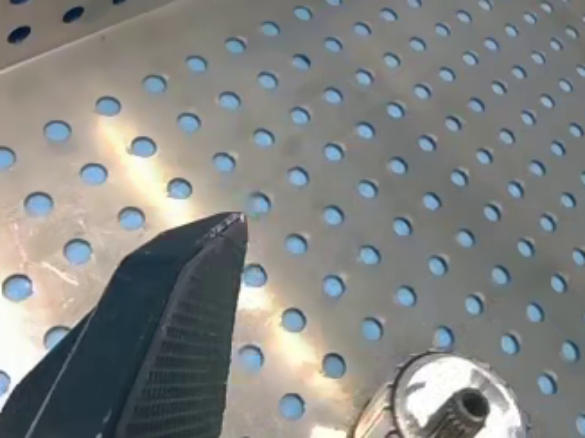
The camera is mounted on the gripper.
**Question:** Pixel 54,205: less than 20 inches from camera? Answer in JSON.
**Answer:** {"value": true}

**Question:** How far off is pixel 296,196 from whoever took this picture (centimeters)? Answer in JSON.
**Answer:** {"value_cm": 21.3}

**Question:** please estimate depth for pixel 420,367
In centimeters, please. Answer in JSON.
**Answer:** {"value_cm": 16.2}

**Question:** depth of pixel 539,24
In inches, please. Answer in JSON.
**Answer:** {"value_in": 11.4}

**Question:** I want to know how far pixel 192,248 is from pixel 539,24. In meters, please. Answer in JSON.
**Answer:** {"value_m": 0.251}

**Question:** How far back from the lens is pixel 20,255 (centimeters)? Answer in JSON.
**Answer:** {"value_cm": 17.9}

